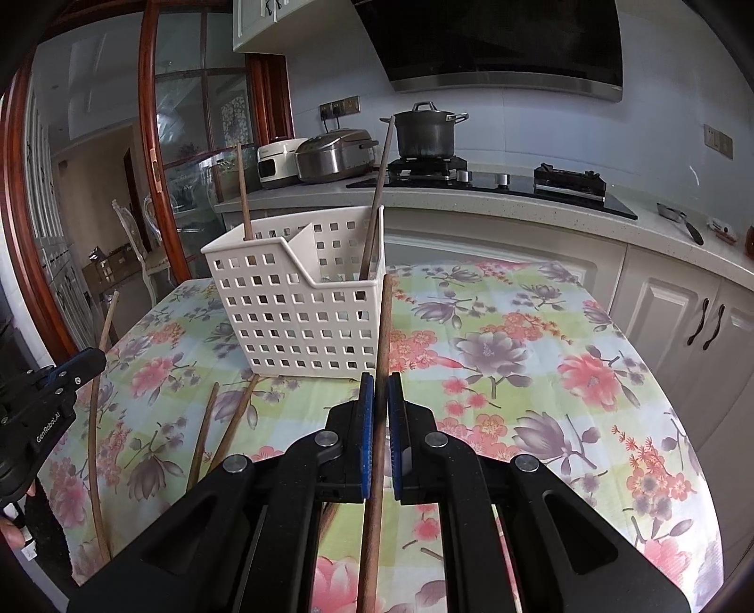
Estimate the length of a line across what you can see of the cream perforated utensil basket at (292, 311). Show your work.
True size ~ 16.1 cm
Edges: (291, 215), (298, 376)
Apparent size = sqrt((298 - 291)**2 + (376 - 215)**2) = 161 px
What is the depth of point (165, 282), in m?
2.65
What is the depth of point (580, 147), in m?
0.76
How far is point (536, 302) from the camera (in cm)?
36.6
